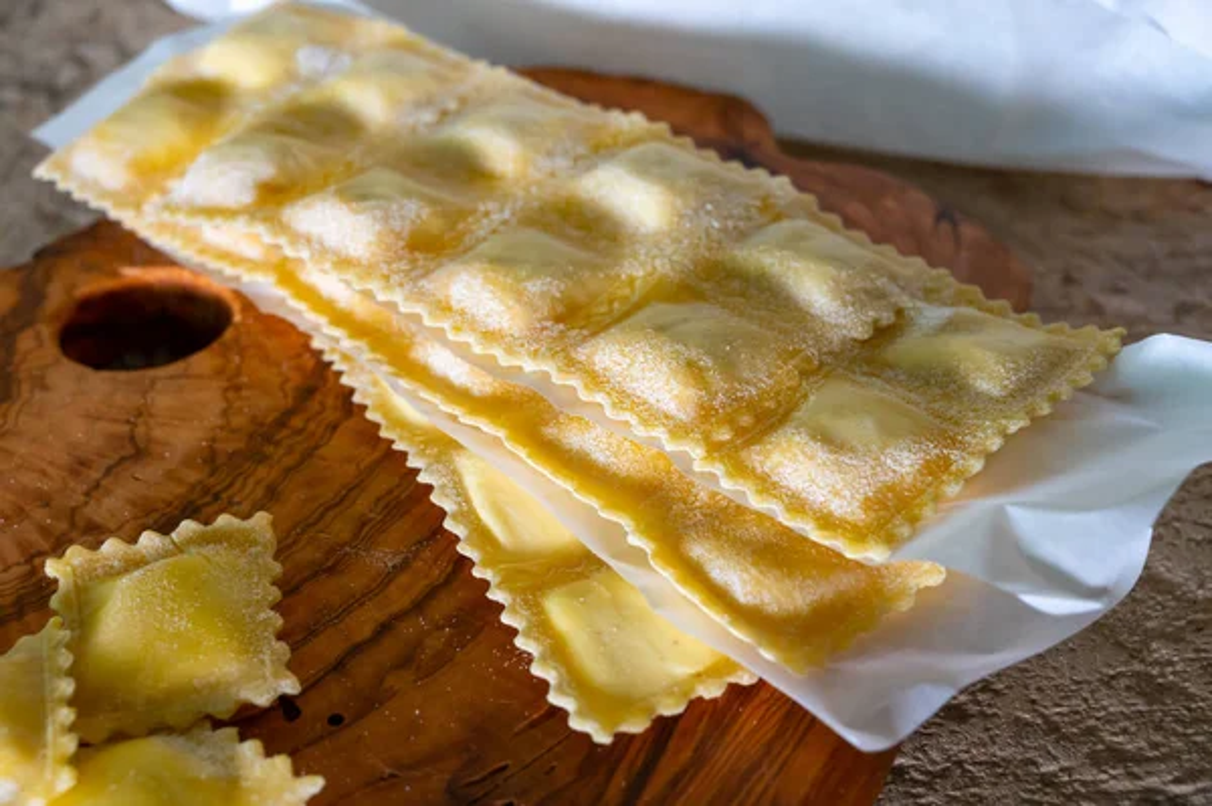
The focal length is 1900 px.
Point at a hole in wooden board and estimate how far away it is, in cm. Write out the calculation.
Pixel: (146, 320)
Endpoints: (59, 338), (231, 301)
Apparent span = √((231 − 59)² + (338 − 301)²) = 176 px
Actual span ≈ 4.3 cm
Depth = focal length × actual span / apparent span = 1900 × 4.3 / 176 = 46.4 cm
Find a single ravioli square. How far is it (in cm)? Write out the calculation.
Pixel: (172, 627)
Endpoints: (73, 669), (279, 572)
Apparent span = √((279 − 73)² + (669 − 572)²) = 228 px
Actual span ≈ 4.3 cm
Depth = focal length × actual span / apparent span = 1900 × 4.3 / 228 = 35.8 cm
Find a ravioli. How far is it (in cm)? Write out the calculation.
Pixel: (615, 479)
Endpoints: (154, 225), (875, 625)
Apparent span = √((875 − 154)² + (625 − 225)²) = 825 px
Actual span ≈ 16.2 cm
Depth = focal length × actual span / apparent span = 1900 × 16.2 / 825 = 37.3 cm
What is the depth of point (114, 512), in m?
0.396
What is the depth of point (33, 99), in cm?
59.1
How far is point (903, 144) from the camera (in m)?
0.566
